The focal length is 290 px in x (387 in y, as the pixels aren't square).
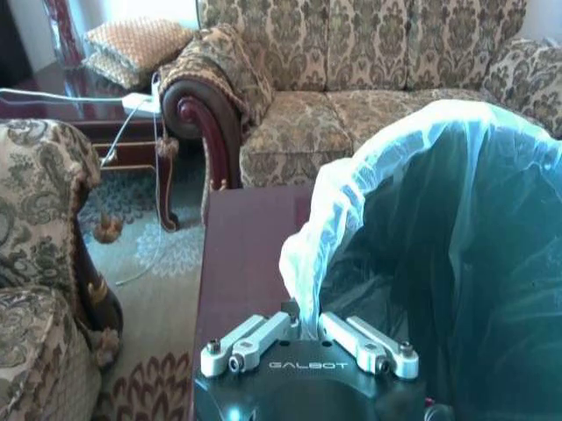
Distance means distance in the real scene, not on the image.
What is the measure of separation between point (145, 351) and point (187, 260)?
40.2 cm

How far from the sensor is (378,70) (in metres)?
1.77

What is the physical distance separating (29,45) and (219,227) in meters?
1.95

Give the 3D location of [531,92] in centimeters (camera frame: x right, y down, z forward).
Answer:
(137.0, -49.7, 157.8)

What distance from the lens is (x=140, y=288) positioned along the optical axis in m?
1.33

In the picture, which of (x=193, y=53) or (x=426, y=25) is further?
(x=426, y=25)

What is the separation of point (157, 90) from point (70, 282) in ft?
2.41

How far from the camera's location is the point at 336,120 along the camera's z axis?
1.46 meters

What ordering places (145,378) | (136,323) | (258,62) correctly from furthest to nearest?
(258,62)
(136,323)
(145,378)

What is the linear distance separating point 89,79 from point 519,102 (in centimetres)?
246.0

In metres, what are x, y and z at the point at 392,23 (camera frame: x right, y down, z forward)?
(0.652, -0.855, 1.718)

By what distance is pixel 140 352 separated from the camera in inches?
44.03

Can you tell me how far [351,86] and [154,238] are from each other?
52.45 inches

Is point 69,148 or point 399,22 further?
point 399,22

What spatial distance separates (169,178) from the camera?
1.43 meters

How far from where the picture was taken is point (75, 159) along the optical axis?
0.77 metres

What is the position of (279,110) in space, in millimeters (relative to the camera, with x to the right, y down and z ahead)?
(-27, -394, 1483)

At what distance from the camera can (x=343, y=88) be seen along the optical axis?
5.791 feet

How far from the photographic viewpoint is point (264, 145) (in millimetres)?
1301

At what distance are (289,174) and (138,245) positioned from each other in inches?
34.05

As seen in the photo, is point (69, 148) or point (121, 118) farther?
point (121, 118)

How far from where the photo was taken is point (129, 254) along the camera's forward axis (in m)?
1.48

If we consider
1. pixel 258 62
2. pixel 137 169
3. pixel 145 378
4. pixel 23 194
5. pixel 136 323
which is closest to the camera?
pixel 23 194
